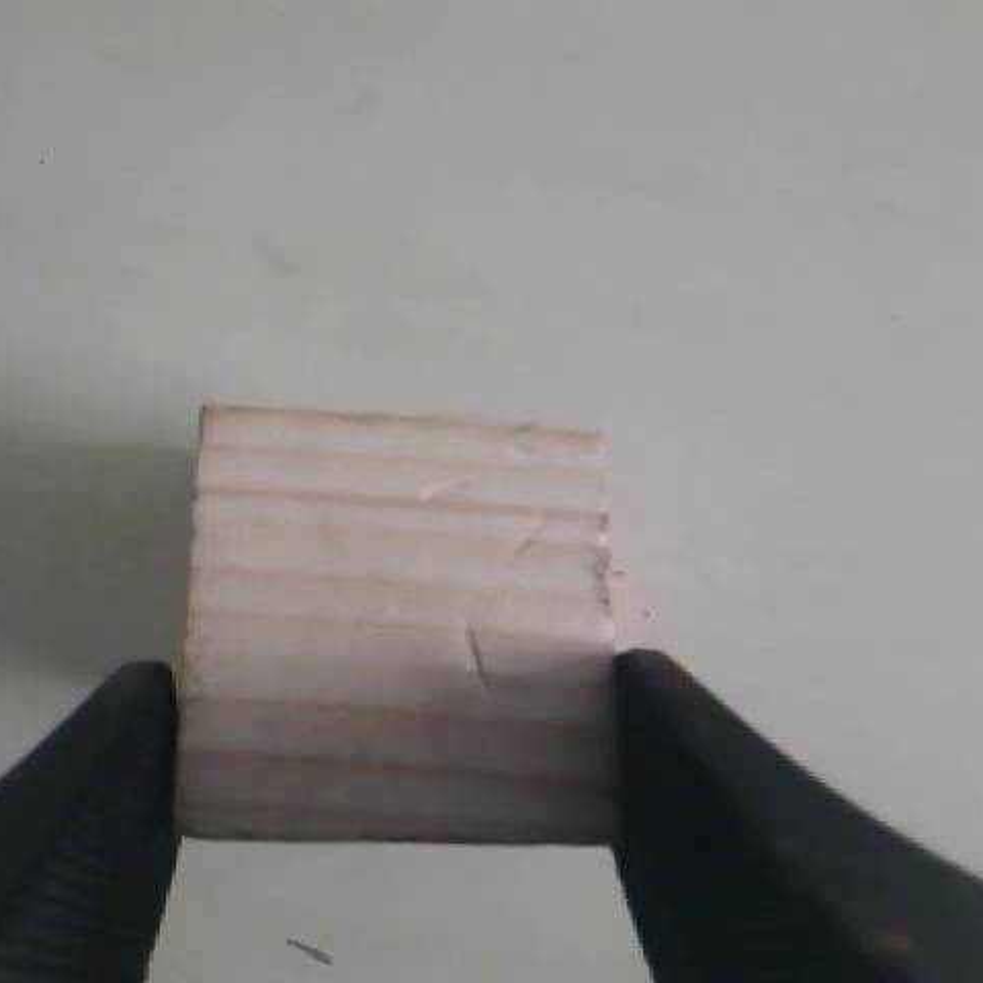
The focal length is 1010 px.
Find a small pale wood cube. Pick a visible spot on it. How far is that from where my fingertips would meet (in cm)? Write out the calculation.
Where the fingertips would meet: at (392, 736), depth ≈ 12.0 cm
Small pale wood cube: at (394, 676), depth ≈ 10.8 cm
Forward = object depth − fingertip depth = 10.8 − 12.0 = -1.2 cm
Right of the fingertips ≈ 0.0 cm
Down from the fingertips ≈ -1.0 cm
Total distance = √(forward² + right² + down²) = √((-1.2)² + 0.0² + (-1.0)²) = 1.6 cm
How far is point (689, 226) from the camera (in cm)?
33.0
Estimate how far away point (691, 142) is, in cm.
33.5
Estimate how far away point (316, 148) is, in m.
0.33
